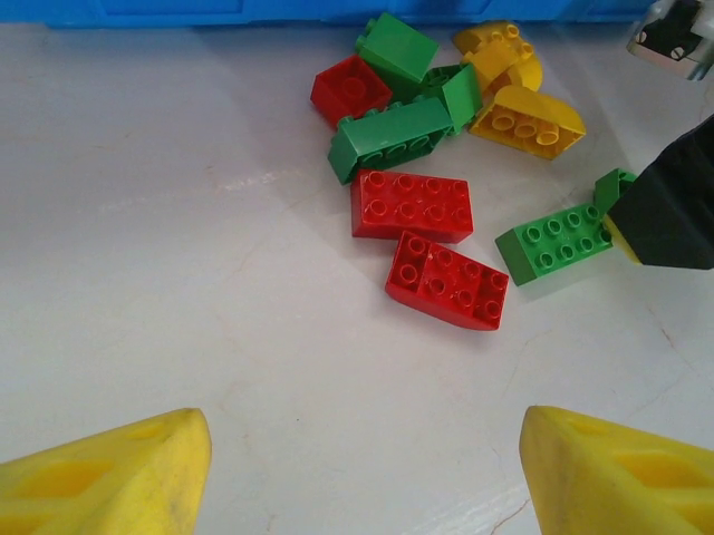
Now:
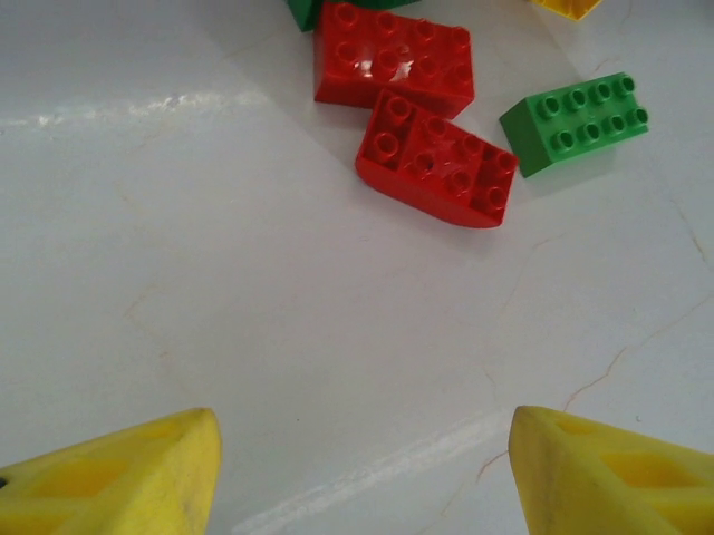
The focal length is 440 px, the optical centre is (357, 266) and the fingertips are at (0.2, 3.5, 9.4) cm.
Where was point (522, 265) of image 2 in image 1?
[518, 359]
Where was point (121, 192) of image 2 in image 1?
[215, 312]
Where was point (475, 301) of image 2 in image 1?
[481, 389]
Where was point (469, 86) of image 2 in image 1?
[468, 224]
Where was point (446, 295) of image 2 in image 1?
[457, 385]
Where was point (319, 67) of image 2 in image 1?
[356, 214]
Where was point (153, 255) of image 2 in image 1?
[238, 360]
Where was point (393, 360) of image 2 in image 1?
[416, 439]
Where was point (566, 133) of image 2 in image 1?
[546, 254]
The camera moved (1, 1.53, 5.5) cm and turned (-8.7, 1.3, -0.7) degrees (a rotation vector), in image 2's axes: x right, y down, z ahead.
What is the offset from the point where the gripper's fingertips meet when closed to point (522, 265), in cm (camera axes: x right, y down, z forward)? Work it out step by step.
Same point in image 1: (518, 359)
Lens distortion: small
Without the rotation = (518, 359) rotated by (8.7, -1.3, 0.7) degrees = (503, 292)
Disparity in y = 292 - 265 = 27 px
Pixels from centre = 292 - 266 = 26 px
Depth = (focal length · move down - pixels from centre · move ahead) / disparity = (440 · 1.53 - 26 · 5.5) / 27 = (673.2 - 143) / 27 = 530.2 / 27 = 19.6 cm
Right of the camera = (x - centre x) · depth / focal length = (522 - 357) · 19.6 / 440 = 7.4 cm
Down from the camera = (y - centre y) · depth / focal length = (265 - 266) · 19.6 / 440 = 0.0 cm
From the fingertips = (right, down, depth) - fingertips = (7.4, 0.0, 19.6) - (0.2, 3.5, 9.4) = (7.2, -3.5, 10.2) cm
Between the fingers? no
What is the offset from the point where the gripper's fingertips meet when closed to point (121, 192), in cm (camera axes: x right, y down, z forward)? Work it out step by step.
Same point in image 1: (215, 312)
Lens distortion: small
Without the rotation = (215, 312) rotated by (8.7, -1.3, 0.7) degrees = (204, 243)
Disparity in x = 204 - 121 = 83 px
Pixels from centre = 204 - 357 = -153 px
Depth = (focal length · move right - pixels from centre · move ahead) / disparity = (440 · 1 - (-153) · 5.5) / 83 = (440 - (-841.5)) / 83 = 1281.5 / 83 = 15.4 cm
Right of the camera = (x - centre x) · depth / focal length = (121 - 357) · 15.4 / 440 = -8.3 cm
Down from the camera = (y - centre y) · depth / focal length = (192 - 266) · 15.4 / 440 = -2.6 cm
From the fingertips = (right, down, depth) - fingertips = (-8.3, -2.6, 15.4) - (0.2, 3.5, 9.4) = (-8.5, -6.1, 6.0) cm
Between the fingers? no
